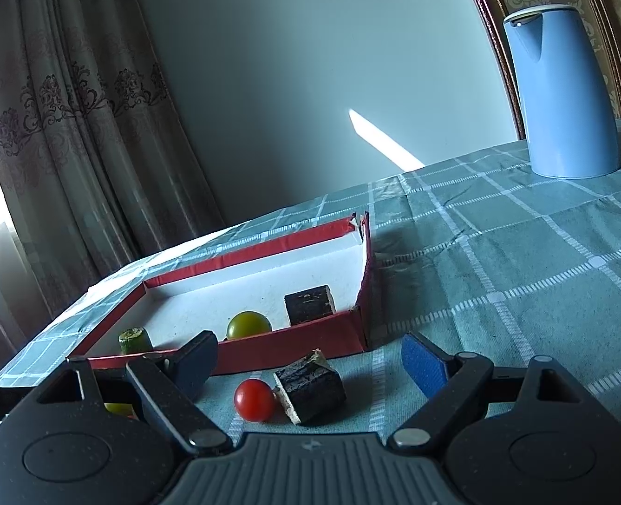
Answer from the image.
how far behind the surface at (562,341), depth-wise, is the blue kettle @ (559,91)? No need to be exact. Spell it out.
Six inches.
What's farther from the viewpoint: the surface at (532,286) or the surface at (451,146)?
The surface at (451,146).
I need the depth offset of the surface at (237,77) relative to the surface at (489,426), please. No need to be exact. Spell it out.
Forty-three inches.
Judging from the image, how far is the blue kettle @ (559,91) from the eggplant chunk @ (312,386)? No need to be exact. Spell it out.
Sixteen inches.
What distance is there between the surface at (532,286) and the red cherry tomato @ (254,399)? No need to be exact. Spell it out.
Eight inches.
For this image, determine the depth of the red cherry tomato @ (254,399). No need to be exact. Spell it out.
Seven inches.
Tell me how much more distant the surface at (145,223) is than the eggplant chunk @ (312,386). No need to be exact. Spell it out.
Thirty-six inches.
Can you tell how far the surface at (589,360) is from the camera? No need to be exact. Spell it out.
Five inches.
